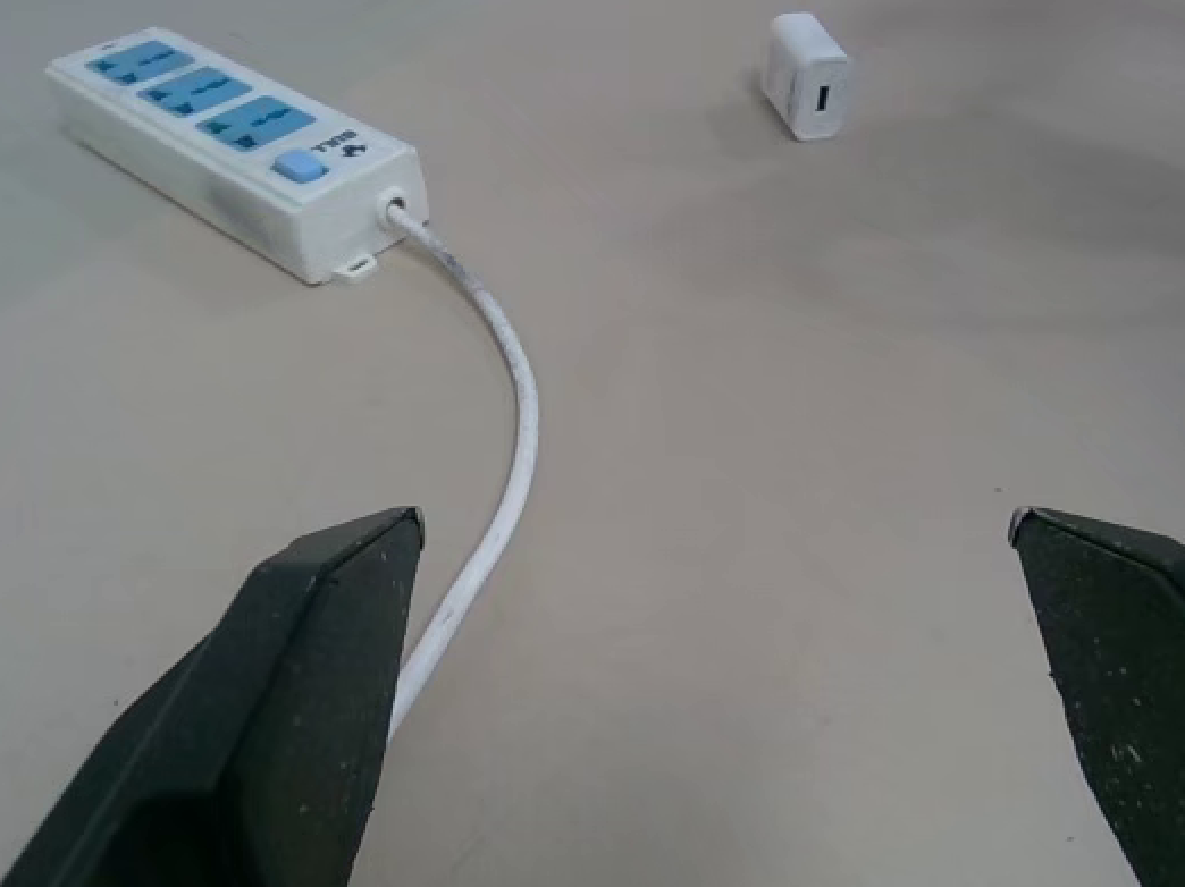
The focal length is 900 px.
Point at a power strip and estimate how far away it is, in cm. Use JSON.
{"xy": [289, 175], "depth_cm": 30.0}
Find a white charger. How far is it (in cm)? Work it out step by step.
Pixel: (807, 69)
Edges: (805, 12), (805, 139)
Apparent size = 139 - 12 = 127 px
True size ≈ 5.4 cm
Depth = focal length · true size / apparent size = 900 · 5.4 / 127 = 38.3 cm
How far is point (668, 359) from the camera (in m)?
0.291
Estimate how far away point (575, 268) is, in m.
0.324
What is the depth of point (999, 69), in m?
0.436
